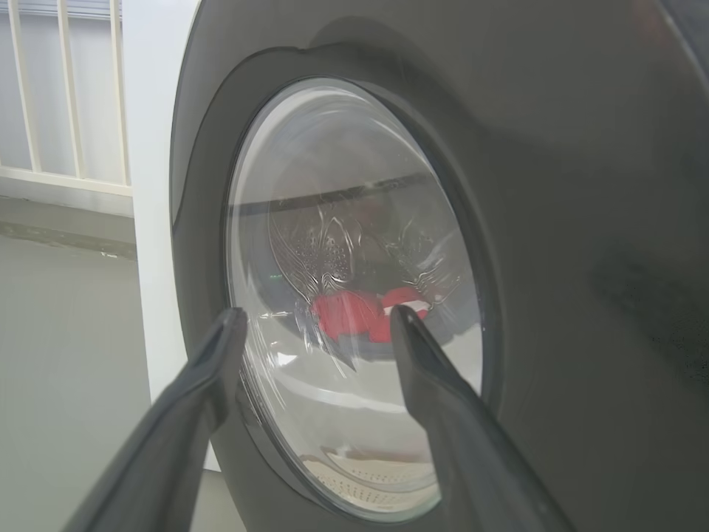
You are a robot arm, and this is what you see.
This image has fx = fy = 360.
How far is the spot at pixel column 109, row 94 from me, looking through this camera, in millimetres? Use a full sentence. In this image, the depth of the spot at pixel column 109, row 94 is roughly 1242 millimetres.
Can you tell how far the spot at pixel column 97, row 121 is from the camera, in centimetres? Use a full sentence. The z-distance from the camera to the spot at pixel column 97, row 121 is 127.8 centimetres.
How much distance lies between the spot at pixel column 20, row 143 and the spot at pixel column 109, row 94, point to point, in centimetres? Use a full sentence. Measured point to point, the spot at pixel column 20, row 143 and the spot at pixel column 109, row 94 are 47.2 centimetres apart.
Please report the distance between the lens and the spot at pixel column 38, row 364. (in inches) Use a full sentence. Relative to the camera, the spot at pixel column 38, row 364 sits at a depth of 29.6 inches.
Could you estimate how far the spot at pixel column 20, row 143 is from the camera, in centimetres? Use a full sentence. The spot at pixel column 20, row 143 lies at roughly 130.2 centimetres from the camera.
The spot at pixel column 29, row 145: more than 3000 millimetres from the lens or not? no
